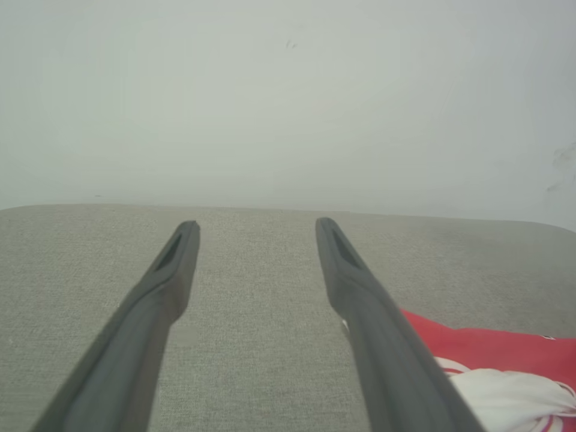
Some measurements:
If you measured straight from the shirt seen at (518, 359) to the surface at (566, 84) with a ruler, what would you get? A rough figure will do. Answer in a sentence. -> In the real scene, the shirt seen at (518, 359) and the surface at (566, 84) are separated by 69cm, point to point.
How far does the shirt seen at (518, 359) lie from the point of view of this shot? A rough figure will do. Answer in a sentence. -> The shirt seen at (518, 359) sits 28cm from the camera.
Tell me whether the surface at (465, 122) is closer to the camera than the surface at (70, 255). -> no
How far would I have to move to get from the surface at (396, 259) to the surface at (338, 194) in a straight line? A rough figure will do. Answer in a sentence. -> The Euclidean distance from the surface at (396, 259) to the surface at (338, 194) measures 30cm.
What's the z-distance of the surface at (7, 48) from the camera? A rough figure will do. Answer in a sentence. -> The depth of the surface at (7, 48) is 45cm.
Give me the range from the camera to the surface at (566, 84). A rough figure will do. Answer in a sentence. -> The picture puts the surface at (566, 84) at a depth of 64cm.
